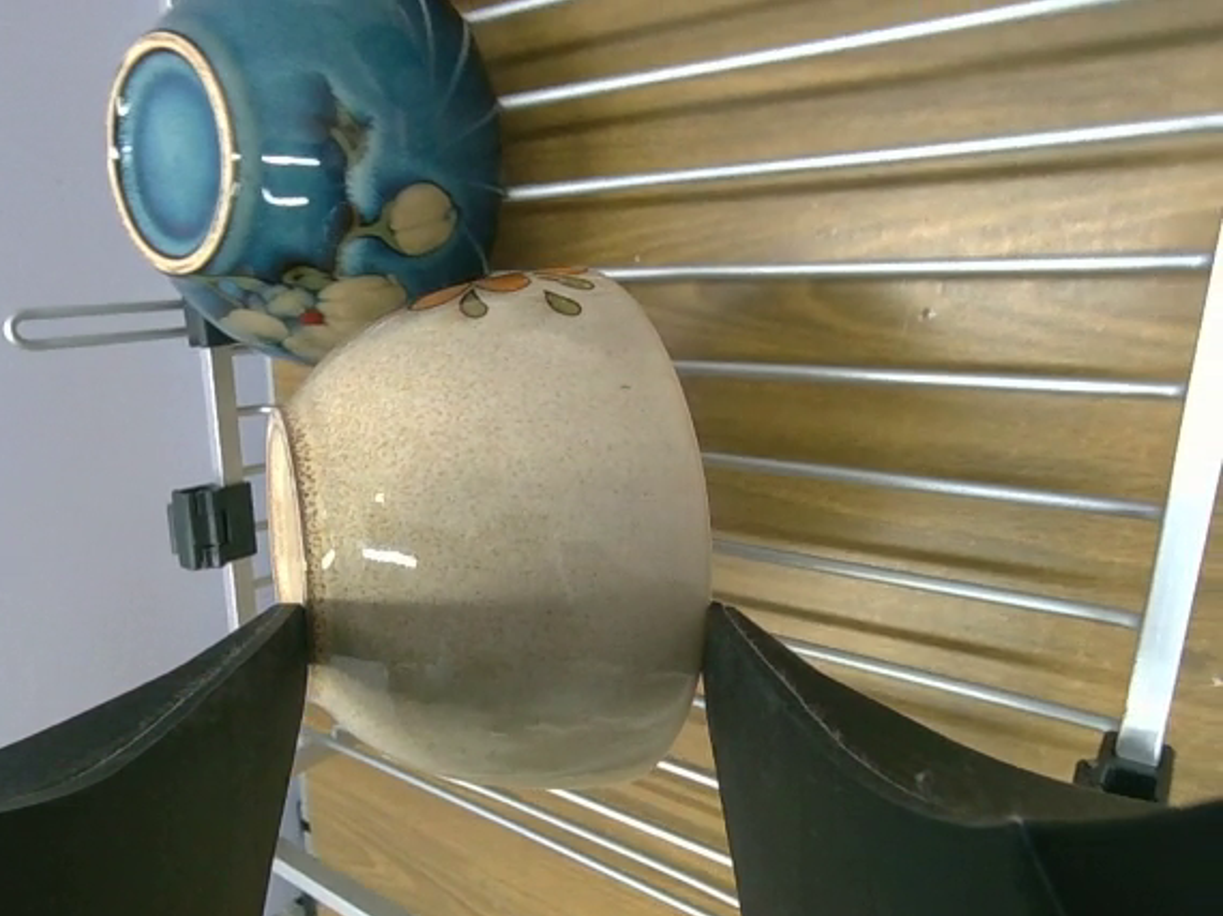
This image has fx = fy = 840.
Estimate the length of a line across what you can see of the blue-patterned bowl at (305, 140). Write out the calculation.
Physical size: about 11.1 cm
Opposite edges: (110, 179), (498, 179)
Size in the image = 498 - 110 = 388 px
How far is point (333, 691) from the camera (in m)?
0.142
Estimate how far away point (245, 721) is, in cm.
11.5
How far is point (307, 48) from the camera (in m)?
0.207
